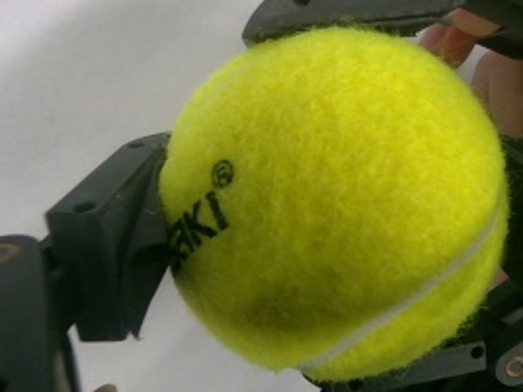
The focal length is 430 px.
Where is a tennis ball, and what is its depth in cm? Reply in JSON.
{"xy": [332, 182], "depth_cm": 5.5}
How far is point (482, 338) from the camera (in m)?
0.091
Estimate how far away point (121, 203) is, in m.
0.065
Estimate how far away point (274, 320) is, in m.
0.062
